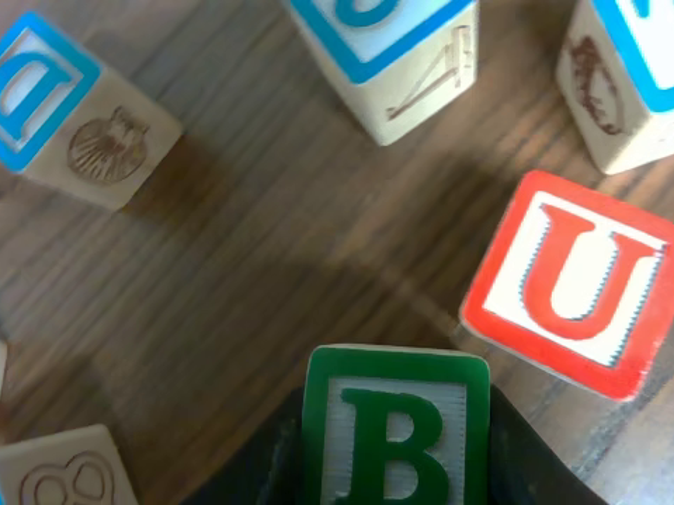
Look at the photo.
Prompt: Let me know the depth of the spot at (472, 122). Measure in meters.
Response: Approx. 0.112 m.

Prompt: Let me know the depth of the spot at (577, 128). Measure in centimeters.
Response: Approx. 10.4 cm.

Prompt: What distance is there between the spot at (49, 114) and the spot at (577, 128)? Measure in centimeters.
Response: Approx. 12.1 cm.

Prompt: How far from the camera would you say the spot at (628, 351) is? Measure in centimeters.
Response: Approx. 6.7 cm.

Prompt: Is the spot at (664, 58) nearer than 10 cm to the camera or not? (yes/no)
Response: Yes.

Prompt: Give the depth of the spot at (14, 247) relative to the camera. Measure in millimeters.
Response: Approx. 141 mm.

